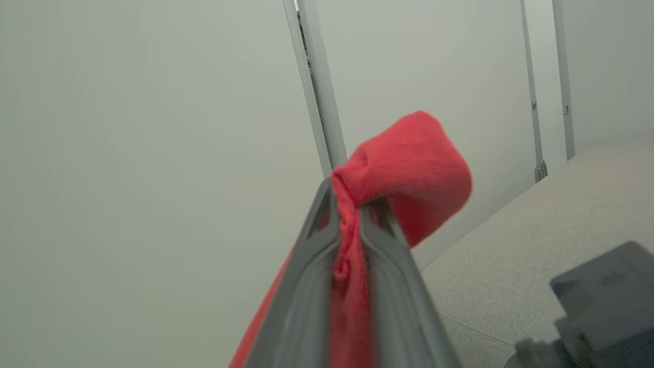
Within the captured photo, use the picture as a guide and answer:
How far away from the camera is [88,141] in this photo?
0.520 m

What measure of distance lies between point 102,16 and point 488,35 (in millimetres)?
1102

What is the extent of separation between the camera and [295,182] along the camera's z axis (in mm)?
730

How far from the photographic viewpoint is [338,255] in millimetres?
78

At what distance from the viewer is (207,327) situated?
2.134ft

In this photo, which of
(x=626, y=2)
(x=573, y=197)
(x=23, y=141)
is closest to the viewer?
(x=23, y=141)

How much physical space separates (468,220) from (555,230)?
541mm

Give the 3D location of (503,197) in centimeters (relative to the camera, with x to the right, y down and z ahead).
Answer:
(67.7, 5.4, 124.1)

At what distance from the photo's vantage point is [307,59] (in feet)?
2.346

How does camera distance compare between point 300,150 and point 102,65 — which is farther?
point 300,150

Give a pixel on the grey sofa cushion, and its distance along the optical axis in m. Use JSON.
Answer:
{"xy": [641, 201], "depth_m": 0.586}

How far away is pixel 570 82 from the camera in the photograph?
1.035 meters

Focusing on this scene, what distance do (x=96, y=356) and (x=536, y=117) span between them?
1.450 m

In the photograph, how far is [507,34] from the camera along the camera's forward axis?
1.161 metres

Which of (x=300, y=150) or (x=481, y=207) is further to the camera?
(x=481, y=207)

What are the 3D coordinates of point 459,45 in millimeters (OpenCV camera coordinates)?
(420, -440, 1006)

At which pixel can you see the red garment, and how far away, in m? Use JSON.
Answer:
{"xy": [410, 167], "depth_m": 0.088}

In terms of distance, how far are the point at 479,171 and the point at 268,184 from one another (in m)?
0.778

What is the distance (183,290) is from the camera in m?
0.622
